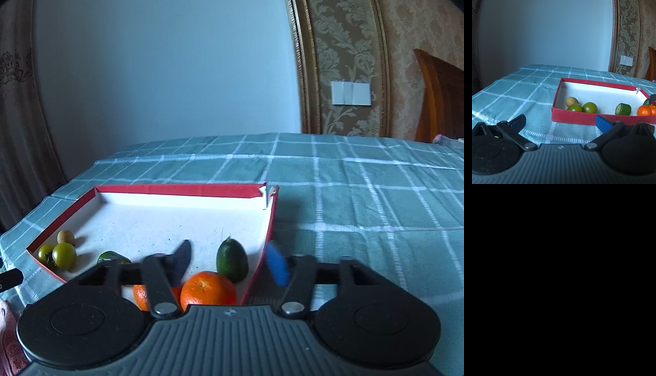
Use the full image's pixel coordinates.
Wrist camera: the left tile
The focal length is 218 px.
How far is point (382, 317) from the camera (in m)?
0.04
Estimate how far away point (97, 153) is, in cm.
91.4
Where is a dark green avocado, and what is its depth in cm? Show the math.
Location: (232, 260)
Opposite edges: (217, 250), (248, 270)
Size in the image = √((248 - 217)² + (270 - 250)²) = 37 px
Physical size ≈ 3.3 cm
Depth = focal length · physical size / size in the image = 218 · 3.3 / 37 = 19.4 cm
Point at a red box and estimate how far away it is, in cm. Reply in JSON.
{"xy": [180, 189], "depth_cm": 30.6}
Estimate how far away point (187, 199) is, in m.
0.30
